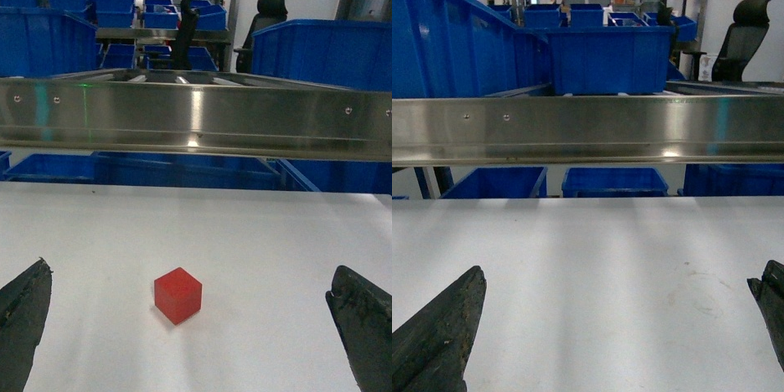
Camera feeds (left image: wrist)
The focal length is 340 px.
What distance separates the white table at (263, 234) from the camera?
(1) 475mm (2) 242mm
1

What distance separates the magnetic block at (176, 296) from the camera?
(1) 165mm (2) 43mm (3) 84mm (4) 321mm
4

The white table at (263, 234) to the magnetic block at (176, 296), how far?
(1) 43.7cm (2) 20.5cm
2

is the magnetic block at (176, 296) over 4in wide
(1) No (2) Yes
1

